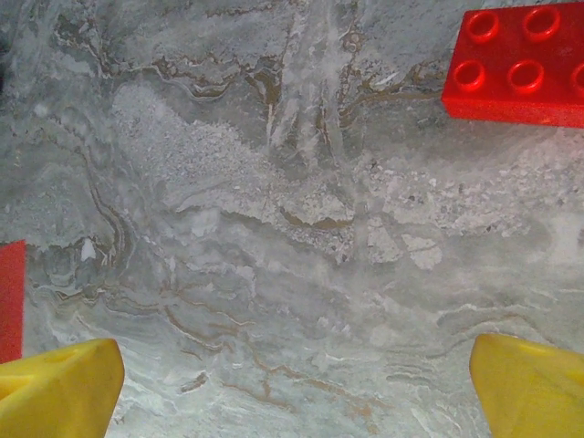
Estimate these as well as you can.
- fingertip-to-red toy brick seen at (516, 63) distance: 11 cm
